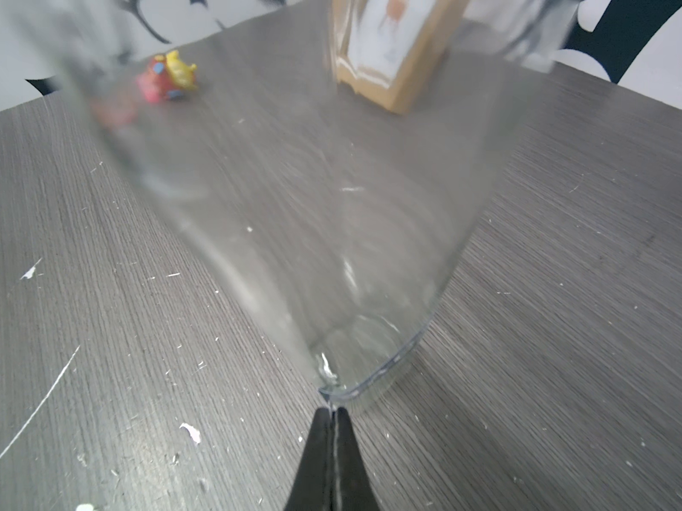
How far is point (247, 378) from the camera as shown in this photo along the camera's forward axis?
0.183 metres

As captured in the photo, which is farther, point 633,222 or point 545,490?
point 633,222

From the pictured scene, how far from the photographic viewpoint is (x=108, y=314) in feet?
0.709

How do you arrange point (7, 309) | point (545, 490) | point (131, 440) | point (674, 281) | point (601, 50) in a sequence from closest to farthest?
point (545, 490) < point (131, 440) < point (674, 281) < point (7, 309) < point (601, 50)

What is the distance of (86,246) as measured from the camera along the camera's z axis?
0.254 meters

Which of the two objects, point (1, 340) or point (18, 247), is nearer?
point (1, 340)

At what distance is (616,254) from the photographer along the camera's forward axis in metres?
0.215

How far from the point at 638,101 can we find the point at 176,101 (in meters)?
0.514

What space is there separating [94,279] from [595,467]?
355mm

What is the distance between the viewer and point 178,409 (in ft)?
0.580

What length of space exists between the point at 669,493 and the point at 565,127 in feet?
0.959

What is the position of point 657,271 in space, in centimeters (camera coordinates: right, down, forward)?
(22.4, 1.1, 20.5)

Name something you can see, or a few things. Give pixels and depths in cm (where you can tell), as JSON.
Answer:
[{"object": "small whitish fleck", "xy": [325, 369]}, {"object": "small colourful toy", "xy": [166, 75], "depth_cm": 34.1}]

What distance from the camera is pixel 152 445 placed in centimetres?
16.7

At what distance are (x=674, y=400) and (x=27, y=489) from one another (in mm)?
367

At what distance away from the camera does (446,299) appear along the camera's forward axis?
0.204 m

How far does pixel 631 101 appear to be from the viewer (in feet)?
1.049

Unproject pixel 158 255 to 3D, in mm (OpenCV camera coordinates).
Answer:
(-156, 0, 243)
